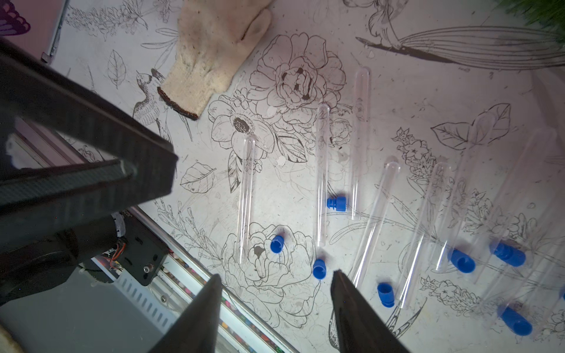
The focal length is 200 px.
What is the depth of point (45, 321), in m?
0.37
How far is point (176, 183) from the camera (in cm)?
28.1
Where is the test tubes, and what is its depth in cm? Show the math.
Location: (322, 171)
Edges: (319, 246), (323, 104)
Size in pixels = sqrt((323 - 319)**2 + (246 - 104)**2) = 142 px
Physical size ~ 15.5 cm
Distance = focal length * physical size / size in pixels = 200 * 15.5 / 142 = 21.8 cm
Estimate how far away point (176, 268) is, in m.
0.29
